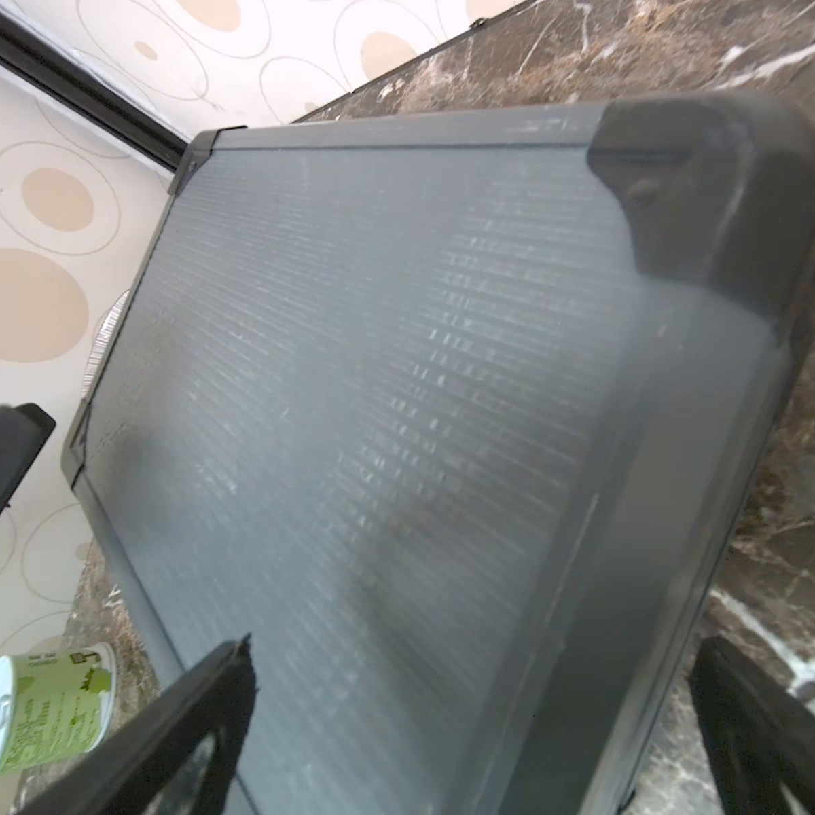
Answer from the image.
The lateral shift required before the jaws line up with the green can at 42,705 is 31.4 centimeters left.
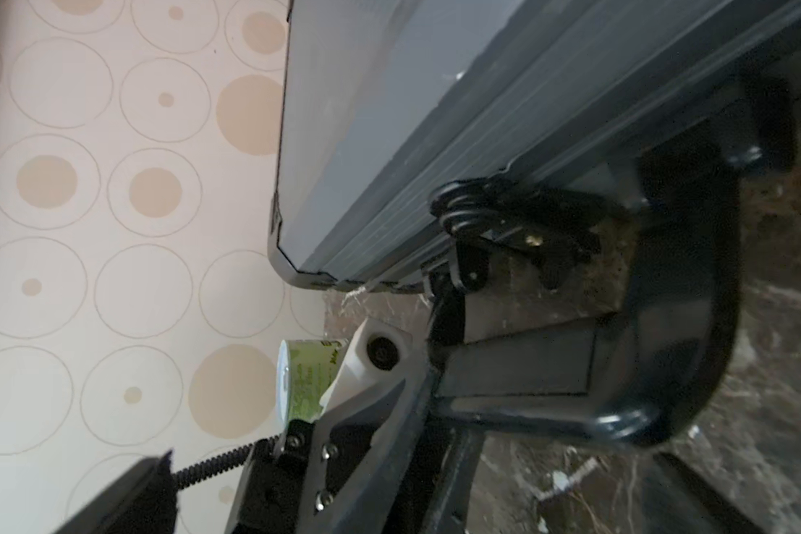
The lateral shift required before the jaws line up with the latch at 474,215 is 1.8 centimeters right.
